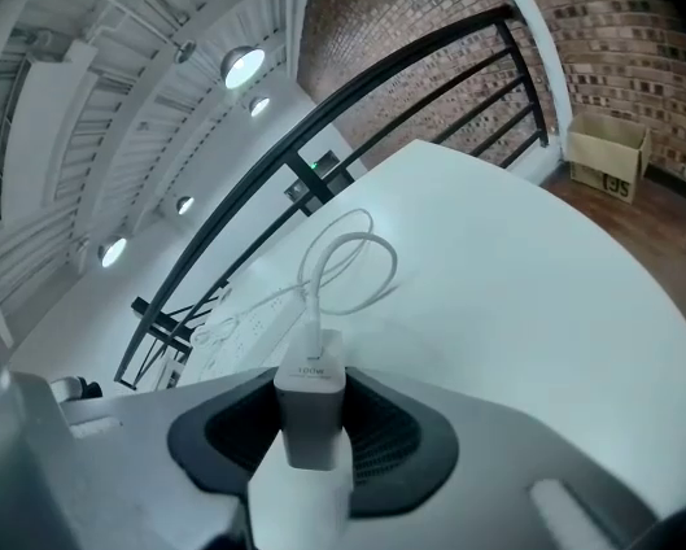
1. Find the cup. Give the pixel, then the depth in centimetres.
cup not visible
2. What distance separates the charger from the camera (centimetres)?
8
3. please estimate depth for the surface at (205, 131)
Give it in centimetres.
348
